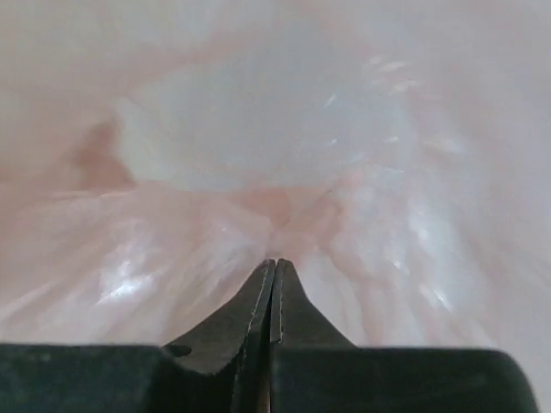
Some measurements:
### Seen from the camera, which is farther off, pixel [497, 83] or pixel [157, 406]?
My answer is pixel [497, 83].

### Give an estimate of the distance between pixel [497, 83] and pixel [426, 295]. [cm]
roughly 13.4 cm

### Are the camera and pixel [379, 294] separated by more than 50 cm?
Nope.

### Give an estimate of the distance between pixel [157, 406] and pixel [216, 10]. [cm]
About 24.7 cm apart.

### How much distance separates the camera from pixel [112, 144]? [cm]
It's roughly 24.9 cm from the lens.

